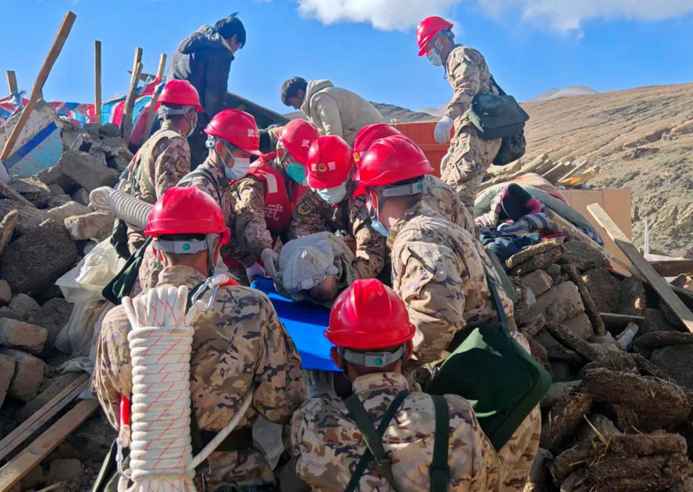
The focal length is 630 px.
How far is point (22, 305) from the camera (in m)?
5.055
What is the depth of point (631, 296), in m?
5.500
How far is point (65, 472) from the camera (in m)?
3.676
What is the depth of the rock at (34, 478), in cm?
356.1
